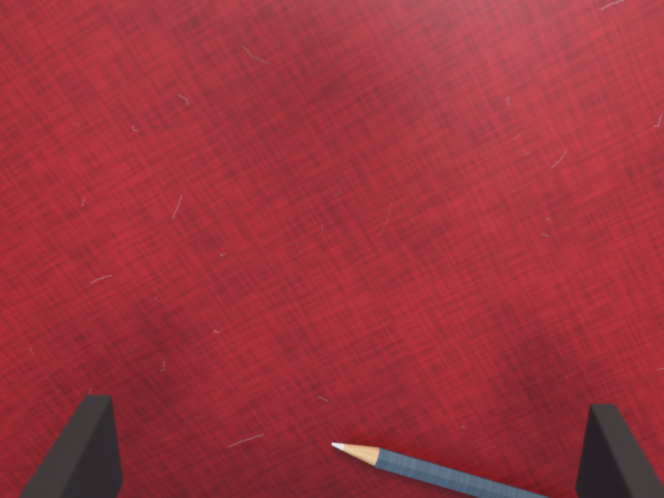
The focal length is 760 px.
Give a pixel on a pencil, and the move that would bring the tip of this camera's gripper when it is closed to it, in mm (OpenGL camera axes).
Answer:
(435,473), offset (36, -48, -140)

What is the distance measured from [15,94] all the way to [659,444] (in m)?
0.266

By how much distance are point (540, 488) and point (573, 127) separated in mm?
148

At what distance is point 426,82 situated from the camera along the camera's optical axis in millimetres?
242

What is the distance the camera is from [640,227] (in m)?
0.256

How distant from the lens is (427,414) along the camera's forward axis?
29.2 centimetres

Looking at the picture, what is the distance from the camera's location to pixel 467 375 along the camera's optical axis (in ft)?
0.931

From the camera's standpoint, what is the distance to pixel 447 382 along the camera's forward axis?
286 millimetres

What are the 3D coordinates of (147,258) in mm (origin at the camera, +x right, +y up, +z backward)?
(-65, -4, -274)

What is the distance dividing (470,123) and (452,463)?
0.451ft

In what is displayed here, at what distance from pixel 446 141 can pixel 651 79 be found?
6.8 centimetres

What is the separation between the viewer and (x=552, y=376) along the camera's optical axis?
0.281 meters

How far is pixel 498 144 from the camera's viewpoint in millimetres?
248

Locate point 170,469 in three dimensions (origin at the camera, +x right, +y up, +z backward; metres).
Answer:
(-0.065, -0.089, -0.311)

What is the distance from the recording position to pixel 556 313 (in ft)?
0.890
